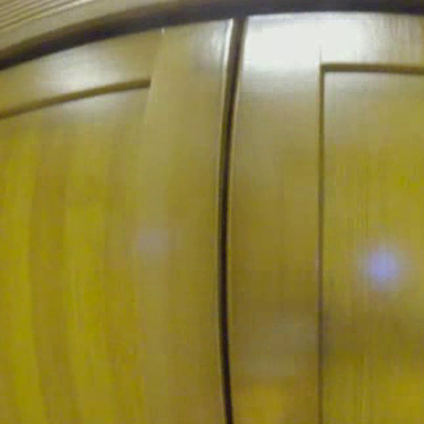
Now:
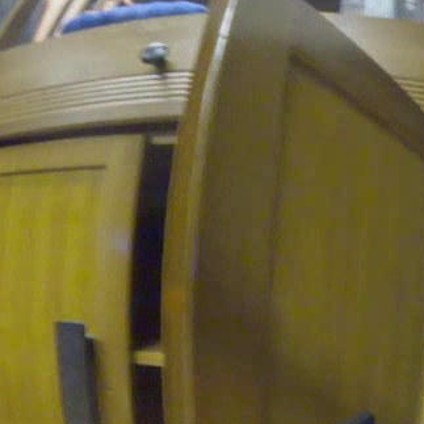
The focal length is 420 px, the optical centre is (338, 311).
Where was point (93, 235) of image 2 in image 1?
[139, 221]
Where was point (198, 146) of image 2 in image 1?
moved
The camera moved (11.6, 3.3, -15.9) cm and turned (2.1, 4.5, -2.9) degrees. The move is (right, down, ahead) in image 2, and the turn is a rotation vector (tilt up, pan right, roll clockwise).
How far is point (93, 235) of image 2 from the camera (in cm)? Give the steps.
In image 1: (139, 221)
Lens distortion: too large to triangulate
Depth ≈ 29.6 cm
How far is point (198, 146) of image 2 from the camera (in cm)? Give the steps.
In image 1: it moved, so can't triangulate
Depth ≈ 12.1 cm
